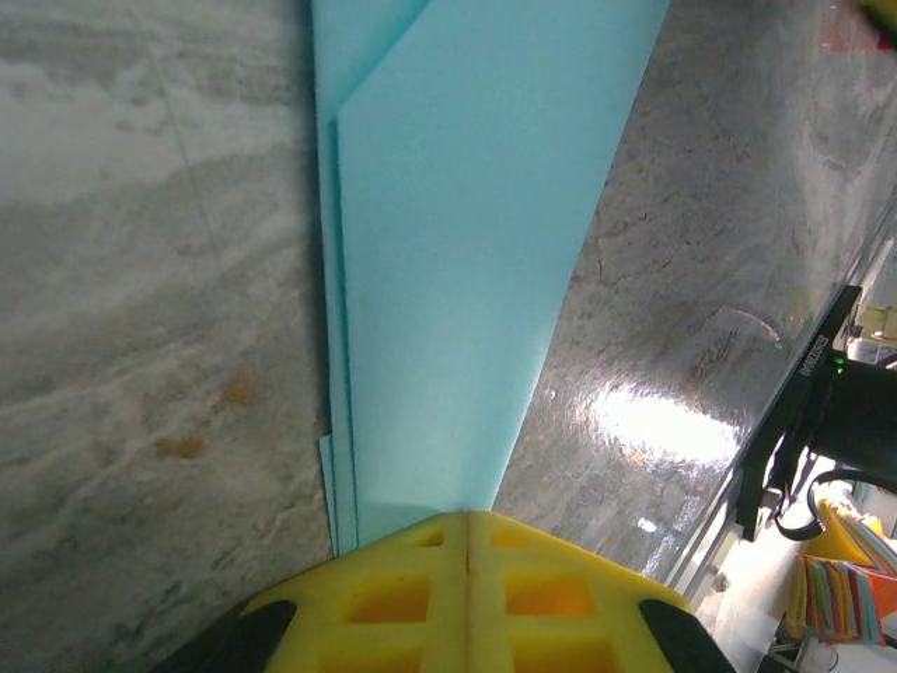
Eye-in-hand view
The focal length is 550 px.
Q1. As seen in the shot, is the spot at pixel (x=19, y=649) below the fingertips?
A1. Yes.

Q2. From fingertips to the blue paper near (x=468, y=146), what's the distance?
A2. It measures 2.5 in.

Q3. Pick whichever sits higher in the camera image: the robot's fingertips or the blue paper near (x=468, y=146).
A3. In the camera image, the blue paper near (x=468, y=146) appears higher than the robot's fingertips.

